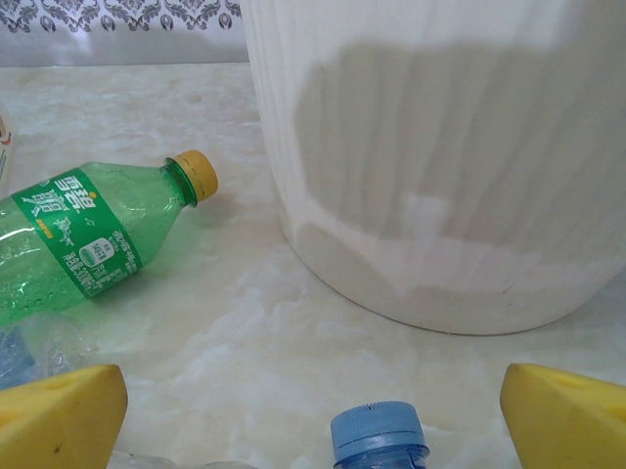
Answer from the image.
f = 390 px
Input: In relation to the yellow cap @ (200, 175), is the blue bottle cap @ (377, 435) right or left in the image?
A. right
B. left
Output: A. right
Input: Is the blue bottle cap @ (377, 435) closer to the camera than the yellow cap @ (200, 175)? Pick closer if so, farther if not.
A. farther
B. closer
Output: B. closer
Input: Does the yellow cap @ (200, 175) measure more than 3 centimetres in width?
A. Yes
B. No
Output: B. No
